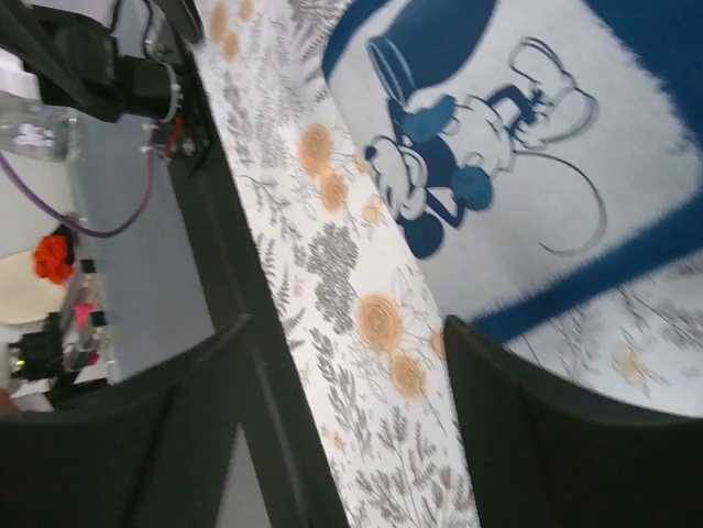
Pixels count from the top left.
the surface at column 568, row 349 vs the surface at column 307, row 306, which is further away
the surface at column 307, row 306
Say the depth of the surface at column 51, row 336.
948 mm
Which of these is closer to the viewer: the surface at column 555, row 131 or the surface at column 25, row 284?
the surface at column 555, row 131
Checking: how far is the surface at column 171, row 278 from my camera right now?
561 mm
